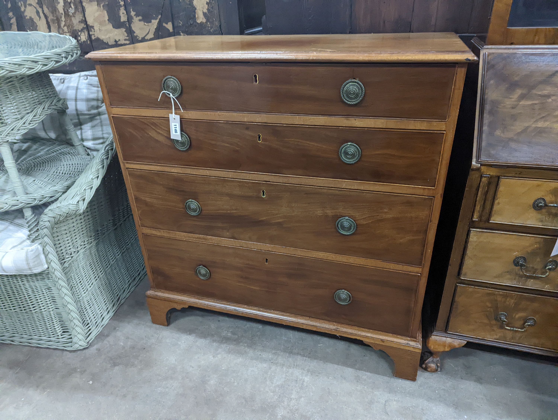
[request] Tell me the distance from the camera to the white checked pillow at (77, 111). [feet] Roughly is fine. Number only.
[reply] 6
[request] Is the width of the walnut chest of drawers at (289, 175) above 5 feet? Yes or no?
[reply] no
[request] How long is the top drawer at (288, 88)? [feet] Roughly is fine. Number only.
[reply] 3
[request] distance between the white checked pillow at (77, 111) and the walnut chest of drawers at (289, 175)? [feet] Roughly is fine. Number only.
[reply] 3
